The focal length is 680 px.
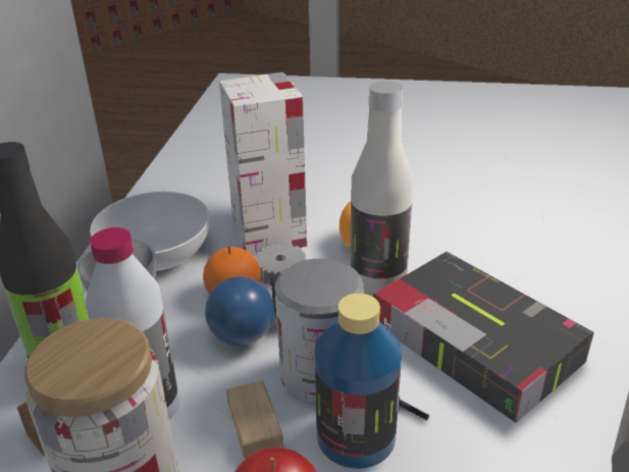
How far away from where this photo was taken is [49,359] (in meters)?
0.45

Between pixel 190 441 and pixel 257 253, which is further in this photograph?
pixel 257 253

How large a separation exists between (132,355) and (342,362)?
0.15 metres

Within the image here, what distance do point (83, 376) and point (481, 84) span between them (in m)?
0.97

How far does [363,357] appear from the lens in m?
0.49

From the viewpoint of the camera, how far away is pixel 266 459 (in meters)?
0.48

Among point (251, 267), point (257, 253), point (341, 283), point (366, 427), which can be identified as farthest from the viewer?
point (257, 253)

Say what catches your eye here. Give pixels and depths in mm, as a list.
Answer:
- bottle (381, 195): 630 mm
- block (254, 418): 566 mm
- bowl (160, 223): 827 mm

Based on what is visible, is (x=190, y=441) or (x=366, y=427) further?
(x=190, y=441)

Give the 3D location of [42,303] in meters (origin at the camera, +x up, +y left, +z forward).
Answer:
(-0.055, 0.224, 0.558)

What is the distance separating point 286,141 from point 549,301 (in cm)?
32.2

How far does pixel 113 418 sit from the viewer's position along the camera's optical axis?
1.407 ft

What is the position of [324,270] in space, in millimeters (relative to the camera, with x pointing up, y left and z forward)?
(-29, -9, 580)

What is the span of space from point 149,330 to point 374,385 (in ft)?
0.59

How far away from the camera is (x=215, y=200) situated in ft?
2.94

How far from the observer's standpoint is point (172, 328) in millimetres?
687

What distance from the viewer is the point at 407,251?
0.68 m

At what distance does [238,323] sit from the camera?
0.62 meters
